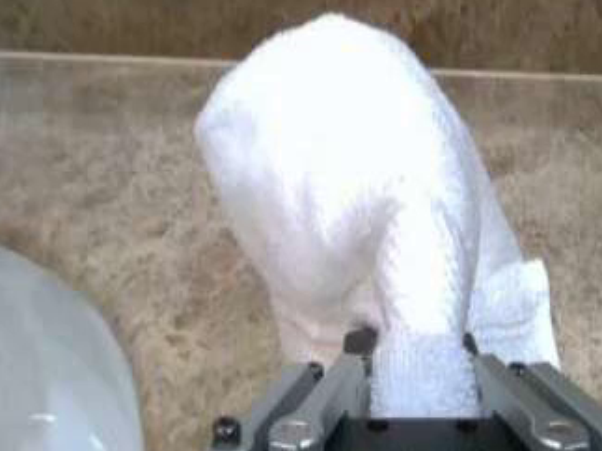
[INFO] pixel (470, 371) z distance from camera: 16.0 centimeters
[INFO] spatial distance pixel (345, 399) to pixel (461, 366): 3.3 centimeters
[INFO] depth to pixel (345, 399): 15.0 centimeters
[INFO] lens-to-pixel (461, 366) distance: 16.1 centimeters
[INFO] distance from camera to pixel (403, 371): 16.0 centimeters
